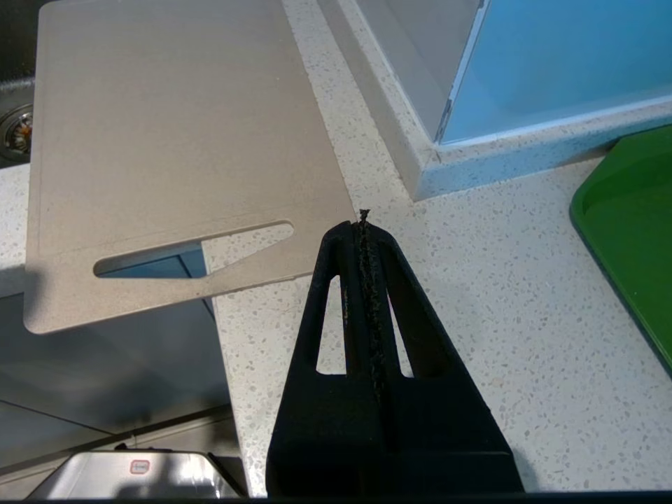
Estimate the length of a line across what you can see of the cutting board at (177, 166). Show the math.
Actual size ≈ 26.3 cm
Opposite edges: (31, 166), (337, 166)
Apparent size = 337 - 31 = 306 px
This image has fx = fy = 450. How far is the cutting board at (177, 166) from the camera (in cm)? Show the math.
Depth = focal length · actual size / apparent size = 450 · 26.3 / 306 = 38.7 cm
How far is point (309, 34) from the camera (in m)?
0.458
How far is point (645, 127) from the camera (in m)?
0.371
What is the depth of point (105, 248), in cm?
34.9
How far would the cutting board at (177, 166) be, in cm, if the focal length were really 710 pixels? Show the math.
Depth = focal length · actual size / apparent size = 710 · 26.3 / 306 = 61.0 cm
